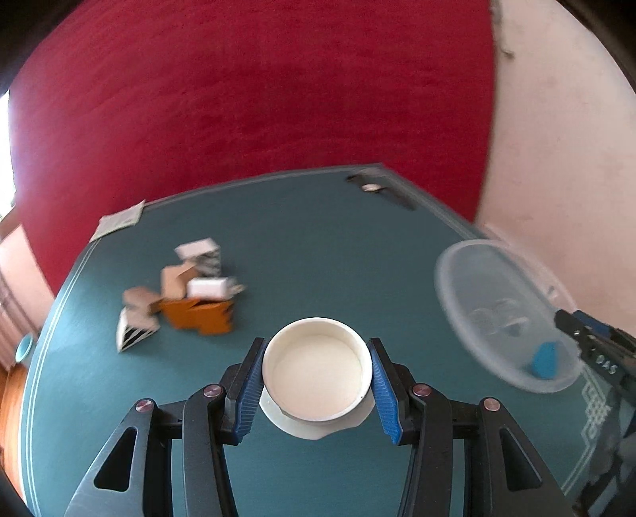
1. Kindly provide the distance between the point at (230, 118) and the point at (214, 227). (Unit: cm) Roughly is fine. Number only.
30
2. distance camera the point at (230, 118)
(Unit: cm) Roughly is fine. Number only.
45
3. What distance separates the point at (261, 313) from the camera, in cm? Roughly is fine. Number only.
25
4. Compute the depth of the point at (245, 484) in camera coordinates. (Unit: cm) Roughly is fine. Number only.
13
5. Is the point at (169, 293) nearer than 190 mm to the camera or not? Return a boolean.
false
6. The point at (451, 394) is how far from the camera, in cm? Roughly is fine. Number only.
18
